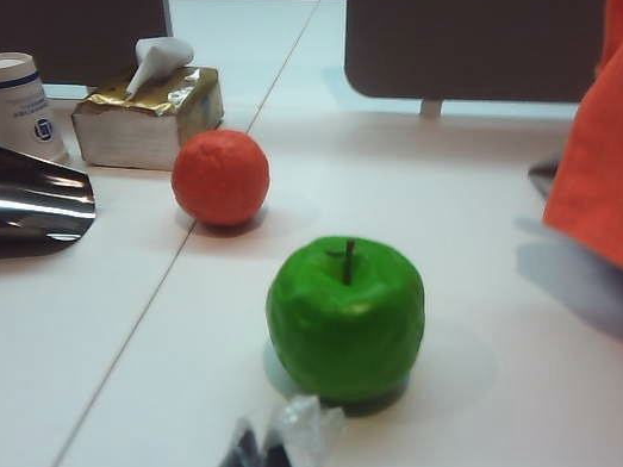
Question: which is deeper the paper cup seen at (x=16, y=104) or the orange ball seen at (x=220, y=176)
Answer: The paper cup.

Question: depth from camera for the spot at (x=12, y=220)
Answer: 15.4 in.

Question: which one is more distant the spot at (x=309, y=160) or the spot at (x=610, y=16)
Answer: The spot at (x=309, y=160).

